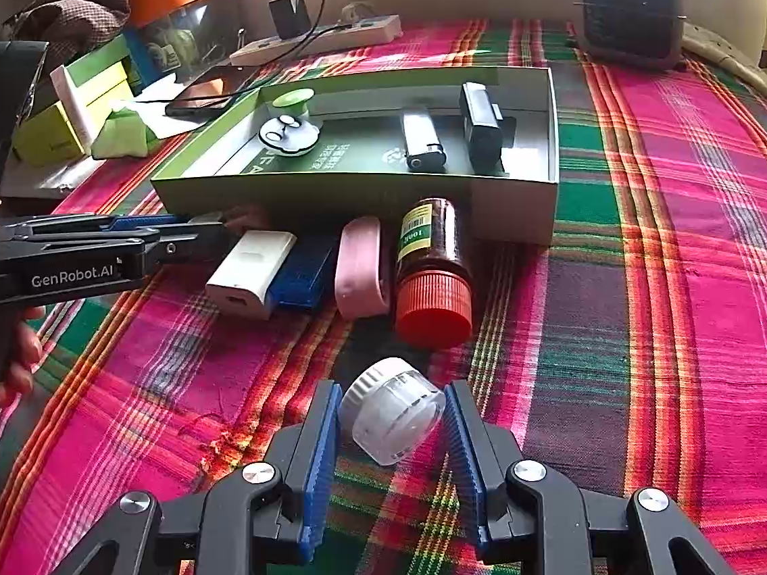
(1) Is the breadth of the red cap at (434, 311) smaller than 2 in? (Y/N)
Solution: Y
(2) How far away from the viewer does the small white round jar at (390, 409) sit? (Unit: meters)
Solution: 0.105 m
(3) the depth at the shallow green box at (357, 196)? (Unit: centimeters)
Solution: 19.6 cm
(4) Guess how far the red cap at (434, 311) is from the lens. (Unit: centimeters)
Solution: 13.8 cm
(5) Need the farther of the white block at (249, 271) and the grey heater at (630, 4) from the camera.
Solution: The grey heater
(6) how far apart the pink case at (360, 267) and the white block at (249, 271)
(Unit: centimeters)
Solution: 5.5 cm
